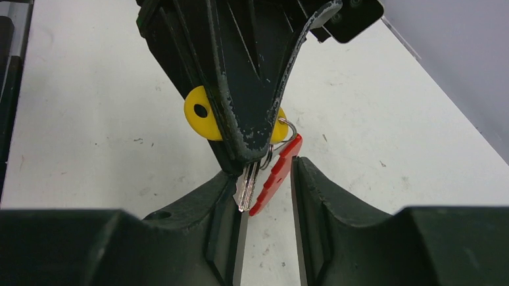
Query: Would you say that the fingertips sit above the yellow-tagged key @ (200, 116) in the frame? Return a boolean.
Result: false
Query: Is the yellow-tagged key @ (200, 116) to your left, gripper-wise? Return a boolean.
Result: true
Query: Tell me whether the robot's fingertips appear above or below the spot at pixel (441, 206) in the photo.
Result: above
